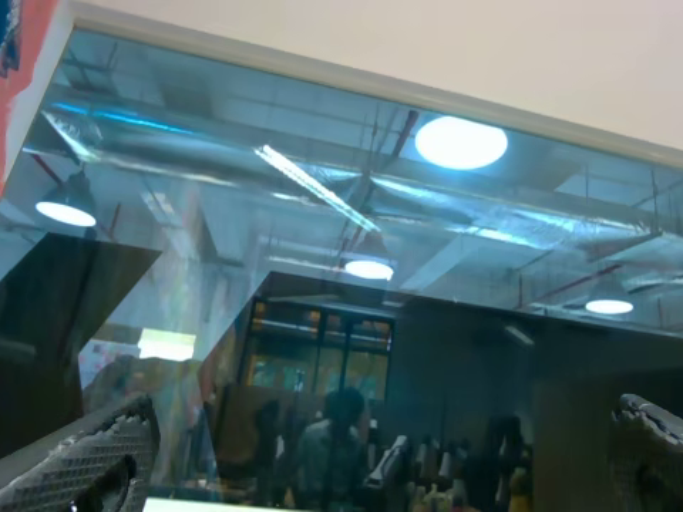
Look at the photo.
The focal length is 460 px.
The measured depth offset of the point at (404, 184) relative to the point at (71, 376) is 11 inches.
